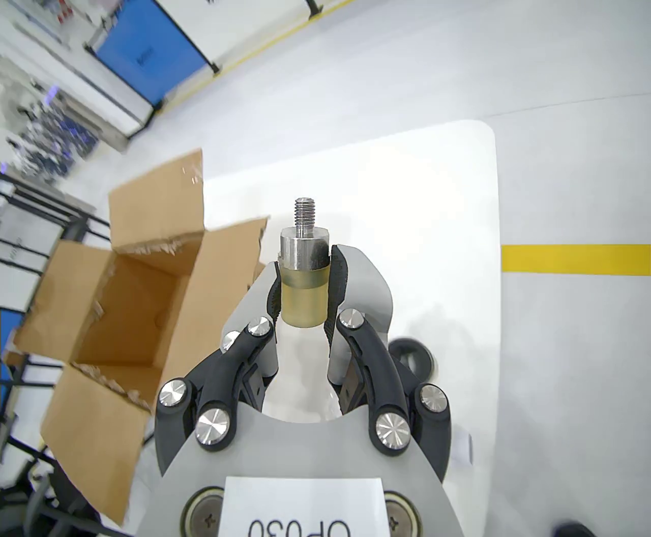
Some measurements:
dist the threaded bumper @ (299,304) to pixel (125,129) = 4.8 metres
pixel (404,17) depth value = 1.5 metres
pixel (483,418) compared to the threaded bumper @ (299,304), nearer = the threaded bumper @ (299,304)
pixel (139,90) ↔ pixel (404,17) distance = 3.6 metres
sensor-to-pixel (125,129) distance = 3.5 metres
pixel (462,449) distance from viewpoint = 0.2 metres
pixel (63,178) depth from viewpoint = 4.0 metres
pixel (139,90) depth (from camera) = 3.2 metres
